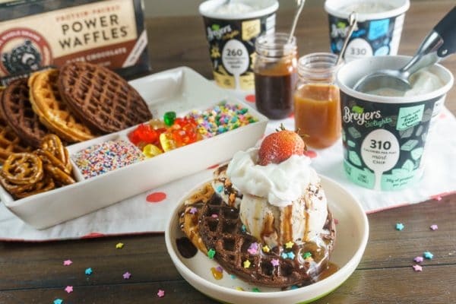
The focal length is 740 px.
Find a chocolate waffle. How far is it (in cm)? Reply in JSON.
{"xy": [260, 261], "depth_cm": 54.3}
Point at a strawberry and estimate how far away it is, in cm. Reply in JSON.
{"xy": [280, 147], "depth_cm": 54.9}
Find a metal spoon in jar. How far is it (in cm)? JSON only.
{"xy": [349, 33], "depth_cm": 68.7}
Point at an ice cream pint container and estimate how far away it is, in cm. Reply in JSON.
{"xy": [389, 125], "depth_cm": 60.9}
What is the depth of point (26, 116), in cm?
73.6
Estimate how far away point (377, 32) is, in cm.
74.4
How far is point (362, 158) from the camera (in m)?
0.64
